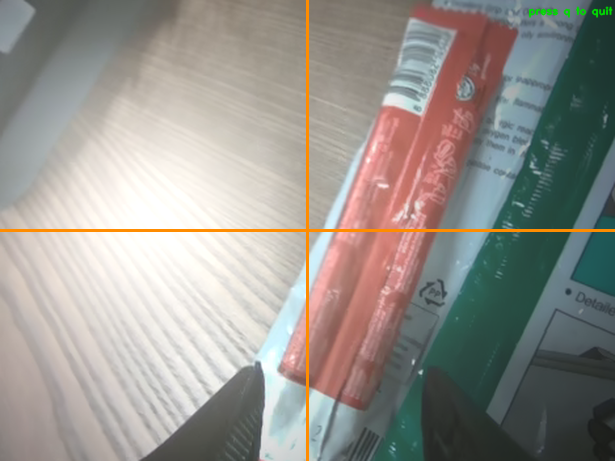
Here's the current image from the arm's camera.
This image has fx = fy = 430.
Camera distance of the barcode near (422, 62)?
About 125 mm.
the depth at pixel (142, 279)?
About 198 mm.
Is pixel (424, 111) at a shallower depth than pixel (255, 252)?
Yes.
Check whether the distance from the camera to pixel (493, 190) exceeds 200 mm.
No.
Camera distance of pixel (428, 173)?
About 119 mm.
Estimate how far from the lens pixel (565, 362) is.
About 100 mm.
